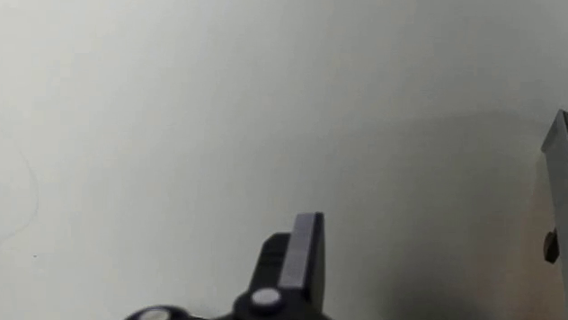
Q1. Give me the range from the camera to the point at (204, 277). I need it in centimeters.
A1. 44.4 cm

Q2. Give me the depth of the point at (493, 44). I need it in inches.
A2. 12.6 in

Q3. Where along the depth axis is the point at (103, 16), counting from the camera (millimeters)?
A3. 393 mm

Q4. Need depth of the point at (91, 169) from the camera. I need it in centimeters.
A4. 44.1 cm

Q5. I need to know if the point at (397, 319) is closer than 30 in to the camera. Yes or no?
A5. yes

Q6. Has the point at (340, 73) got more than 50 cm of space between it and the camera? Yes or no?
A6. no

